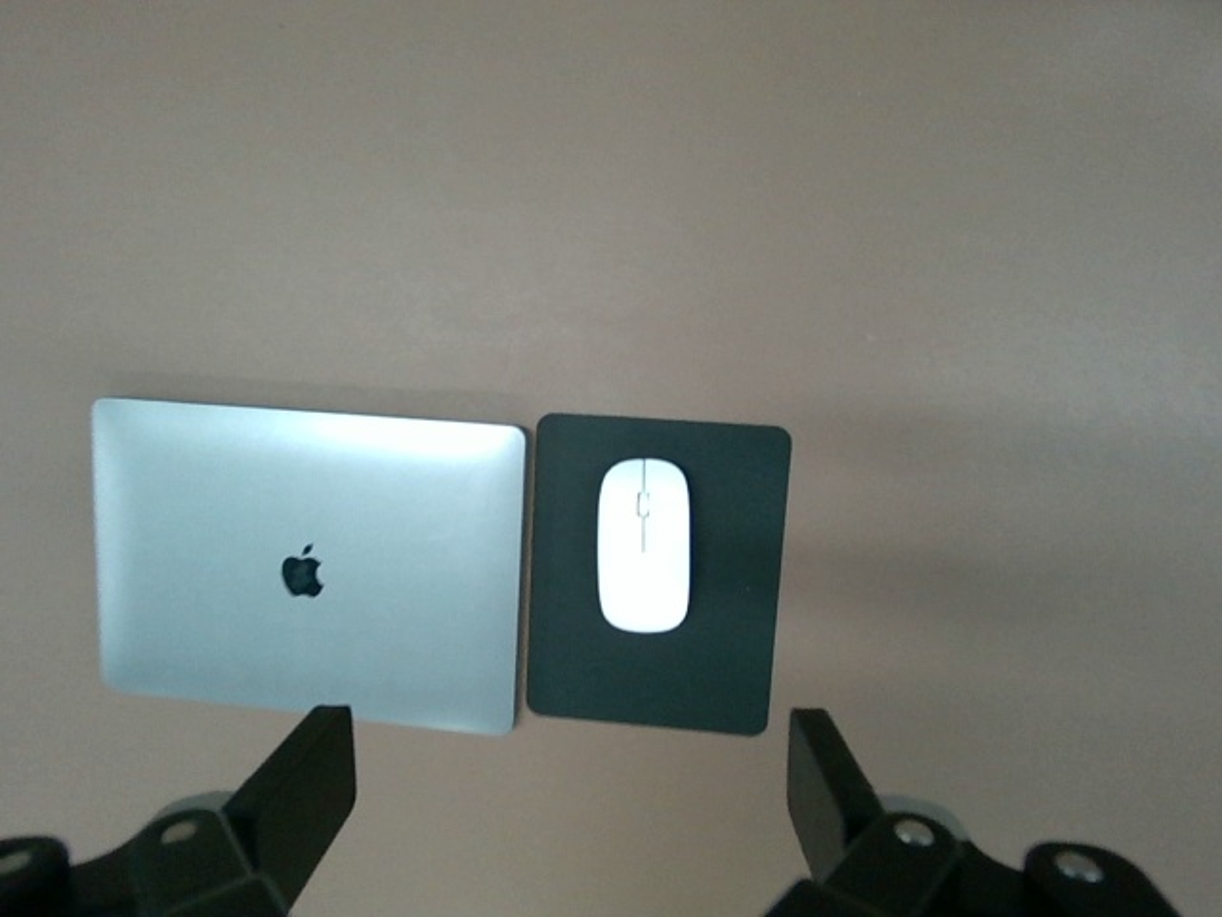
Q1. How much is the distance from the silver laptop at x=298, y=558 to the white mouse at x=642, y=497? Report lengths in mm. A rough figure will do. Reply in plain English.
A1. approx 238 mm

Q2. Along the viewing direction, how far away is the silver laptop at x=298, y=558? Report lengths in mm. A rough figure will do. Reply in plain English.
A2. I'd say 500 mm.

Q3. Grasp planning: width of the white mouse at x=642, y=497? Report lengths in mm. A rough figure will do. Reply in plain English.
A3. Close to 59 mm.

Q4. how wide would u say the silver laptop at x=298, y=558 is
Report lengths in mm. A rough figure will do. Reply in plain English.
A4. 210 mm, roughly.

